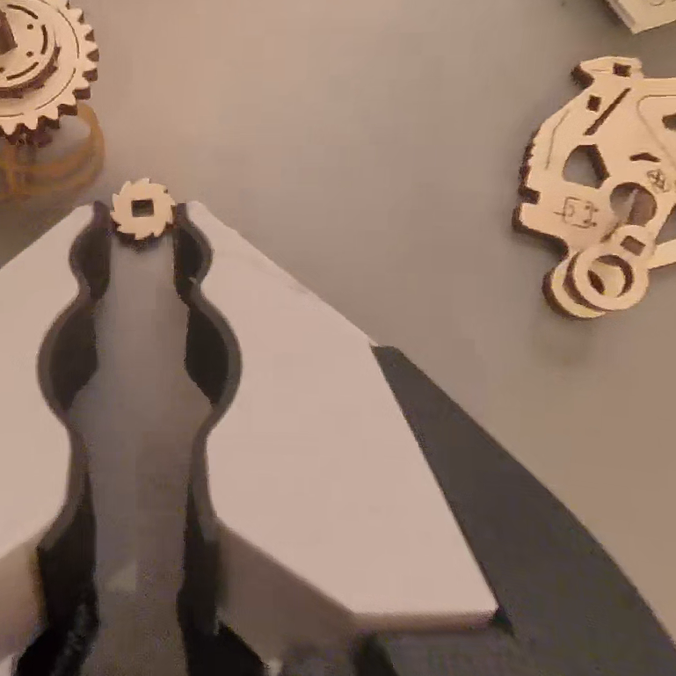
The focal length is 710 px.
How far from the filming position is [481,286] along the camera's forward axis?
0.164 metres

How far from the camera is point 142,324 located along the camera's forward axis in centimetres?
14.4

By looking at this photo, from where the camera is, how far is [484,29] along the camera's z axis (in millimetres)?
178

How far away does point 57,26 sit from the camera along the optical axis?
11.9 cm

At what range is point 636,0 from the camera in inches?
7.14

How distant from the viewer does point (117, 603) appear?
13.2 centimetres

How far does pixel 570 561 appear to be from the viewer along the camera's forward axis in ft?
0.260
